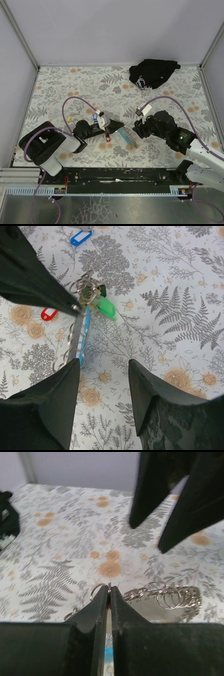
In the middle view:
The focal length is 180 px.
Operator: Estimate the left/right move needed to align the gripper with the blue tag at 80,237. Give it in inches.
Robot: 1.9 in to the left
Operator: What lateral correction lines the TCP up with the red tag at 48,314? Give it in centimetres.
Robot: 9.7 cm to the left
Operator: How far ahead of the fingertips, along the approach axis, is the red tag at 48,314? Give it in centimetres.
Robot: 15.6 cm
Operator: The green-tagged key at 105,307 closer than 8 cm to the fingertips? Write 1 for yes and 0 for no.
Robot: 0
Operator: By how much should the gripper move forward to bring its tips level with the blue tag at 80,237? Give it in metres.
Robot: 0.289 m
